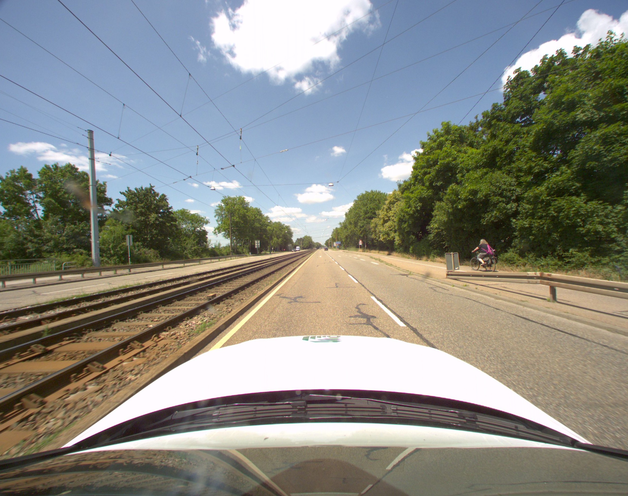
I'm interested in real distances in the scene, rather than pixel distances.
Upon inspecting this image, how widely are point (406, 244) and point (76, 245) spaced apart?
3398 centimetres

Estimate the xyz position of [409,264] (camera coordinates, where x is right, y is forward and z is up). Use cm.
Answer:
(736, 1898, -143)

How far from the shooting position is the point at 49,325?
16.5ft

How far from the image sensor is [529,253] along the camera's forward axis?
11.4m

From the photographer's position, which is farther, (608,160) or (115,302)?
(608,160)

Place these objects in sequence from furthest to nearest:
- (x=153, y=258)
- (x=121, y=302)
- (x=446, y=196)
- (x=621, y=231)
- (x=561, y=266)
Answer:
(x=153, y=258) > (x=446, y=196) > (x=561, y=266) > (x=621, y=231) > (x=121, y=302)

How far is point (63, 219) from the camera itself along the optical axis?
77.1 feet

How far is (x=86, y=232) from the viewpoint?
22993 millimetres

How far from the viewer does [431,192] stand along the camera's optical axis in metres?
20.6

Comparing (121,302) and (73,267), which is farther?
(73,267)

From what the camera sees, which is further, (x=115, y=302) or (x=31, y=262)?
(x=31, y=262)

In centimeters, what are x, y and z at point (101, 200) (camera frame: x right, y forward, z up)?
(-2233, 2418, 464)

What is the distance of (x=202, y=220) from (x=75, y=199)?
24.5 metres

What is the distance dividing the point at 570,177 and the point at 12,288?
27.8 meters

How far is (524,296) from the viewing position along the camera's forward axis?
6.73 metres

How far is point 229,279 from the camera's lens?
12730 millimetres

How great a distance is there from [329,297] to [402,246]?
2725cm

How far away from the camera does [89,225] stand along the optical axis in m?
23.2

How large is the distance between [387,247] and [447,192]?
29073mm

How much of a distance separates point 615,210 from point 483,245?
14.2ft

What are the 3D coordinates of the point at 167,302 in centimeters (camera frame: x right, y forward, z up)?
(-435, 677, -159)

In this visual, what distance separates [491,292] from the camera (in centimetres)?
737

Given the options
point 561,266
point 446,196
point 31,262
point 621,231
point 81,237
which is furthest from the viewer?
point 81,237
